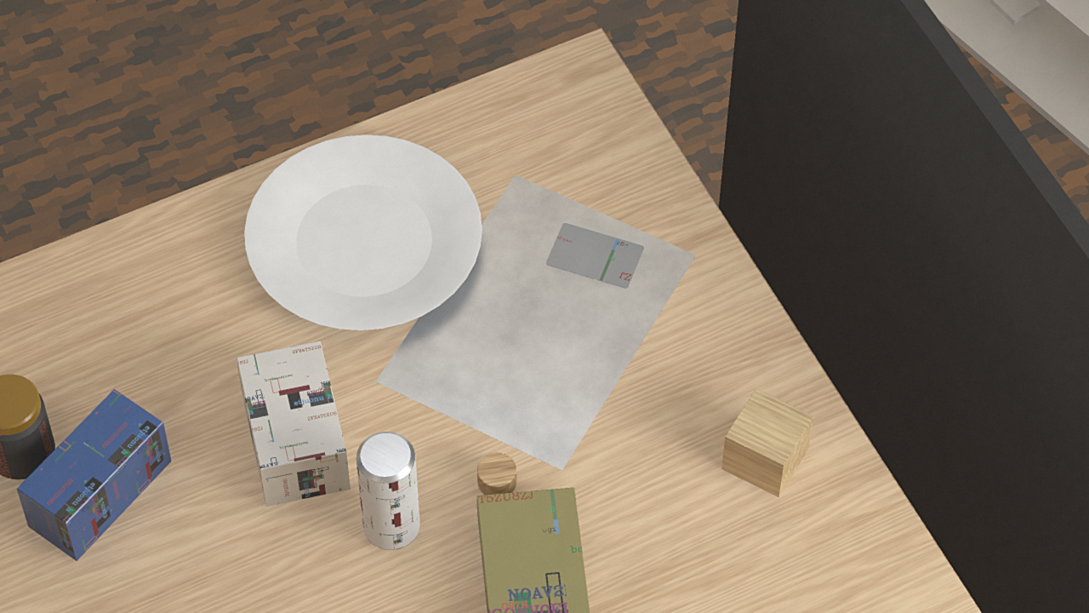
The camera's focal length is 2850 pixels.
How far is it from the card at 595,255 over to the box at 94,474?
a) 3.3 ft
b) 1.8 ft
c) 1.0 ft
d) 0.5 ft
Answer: b
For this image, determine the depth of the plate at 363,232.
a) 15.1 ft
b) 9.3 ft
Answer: b
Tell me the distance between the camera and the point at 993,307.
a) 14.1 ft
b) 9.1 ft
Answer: b
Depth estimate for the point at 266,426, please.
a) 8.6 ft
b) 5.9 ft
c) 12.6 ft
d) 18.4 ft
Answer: a
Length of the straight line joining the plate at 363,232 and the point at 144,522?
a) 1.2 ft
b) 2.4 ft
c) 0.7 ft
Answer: a
